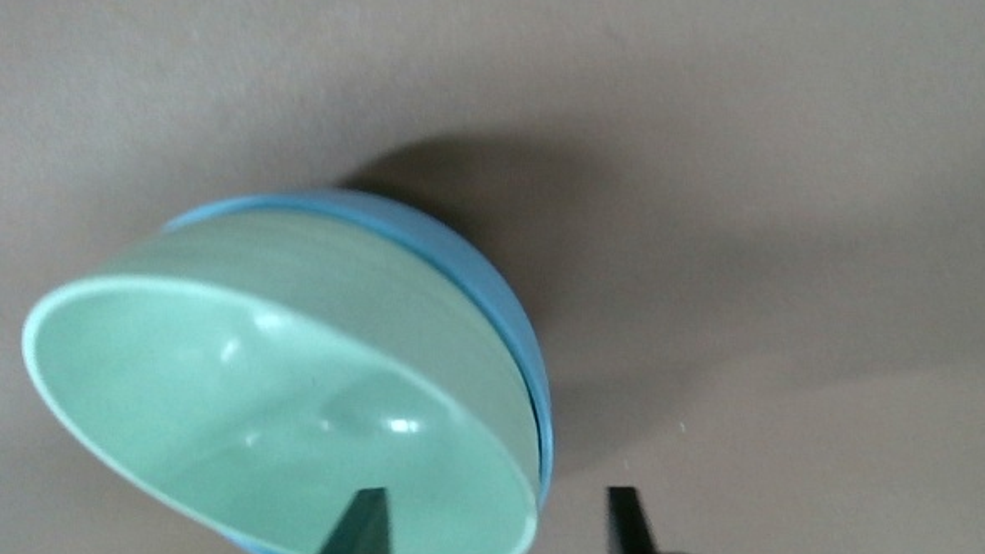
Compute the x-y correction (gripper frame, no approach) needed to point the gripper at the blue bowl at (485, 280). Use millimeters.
3 to the left / 59 up
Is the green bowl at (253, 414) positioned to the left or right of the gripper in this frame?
left
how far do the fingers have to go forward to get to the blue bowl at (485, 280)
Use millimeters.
14
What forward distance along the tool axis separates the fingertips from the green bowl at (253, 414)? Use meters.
0.059
